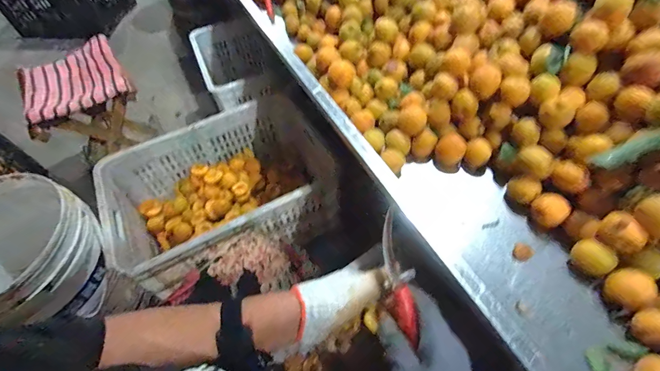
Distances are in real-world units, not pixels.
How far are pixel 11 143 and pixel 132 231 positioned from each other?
65.2 cm

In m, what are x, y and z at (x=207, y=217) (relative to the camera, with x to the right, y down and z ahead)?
(-0.342, 0.091, 0.959)

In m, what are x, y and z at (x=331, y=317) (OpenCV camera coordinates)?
(0.001, 0.132, 0.345)

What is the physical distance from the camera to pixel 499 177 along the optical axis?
605 millimetres

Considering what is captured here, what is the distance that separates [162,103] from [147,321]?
1.293 m

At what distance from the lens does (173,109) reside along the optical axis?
1.408 m

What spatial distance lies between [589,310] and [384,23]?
0.617 m

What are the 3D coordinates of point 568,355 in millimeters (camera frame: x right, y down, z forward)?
(304, 217, 439)

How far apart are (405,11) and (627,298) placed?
0.652 metres

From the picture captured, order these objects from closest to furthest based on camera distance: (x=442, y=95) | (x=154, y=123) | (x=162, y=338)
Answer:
(x=162, y=338) → (x=442, y=95) → (x=154, y=123)

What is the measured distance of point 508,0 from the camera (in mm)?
663

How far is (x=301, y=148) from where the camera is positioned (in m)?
1.067

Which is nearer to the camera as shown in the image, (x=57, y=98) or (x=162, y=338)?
(x=162, y=338)

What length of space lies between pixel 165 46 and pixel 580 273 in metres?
1.703

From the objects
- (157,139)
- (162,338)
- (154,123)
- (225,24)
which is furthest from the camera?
(154,123)

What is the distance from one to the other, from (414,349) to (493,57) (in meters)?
0.525

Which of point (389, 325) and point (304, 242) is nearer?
point (389, 325)

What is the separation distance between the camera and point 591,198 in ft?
1.732

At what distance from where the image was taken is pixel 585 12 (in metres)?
0.566

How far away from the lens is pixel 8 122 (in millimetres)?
1108

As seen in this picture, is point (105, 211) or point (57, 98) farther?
point (57, 98)

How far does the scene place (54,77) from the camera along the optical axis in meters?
0.980

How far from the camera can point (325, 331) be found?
0.350 meters
